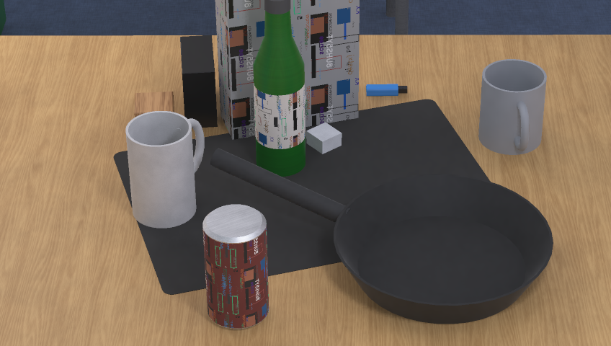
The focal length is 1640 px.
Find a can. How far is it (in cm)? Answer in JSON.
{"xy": [236, 266], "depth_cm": 168.3}
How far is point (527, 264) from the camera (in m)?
1.81
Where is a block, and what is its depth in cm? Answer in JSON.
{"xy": [323, 138], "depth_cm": 200.2}
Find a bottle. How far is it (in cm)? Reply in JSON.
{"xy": [279, 95], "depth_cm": 190.2}
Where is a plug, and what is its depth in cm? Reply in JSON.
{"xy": [385, 89], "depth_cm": 210.9}
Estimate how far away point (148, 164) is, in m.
1.83
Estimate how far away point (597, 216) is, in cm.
189.6
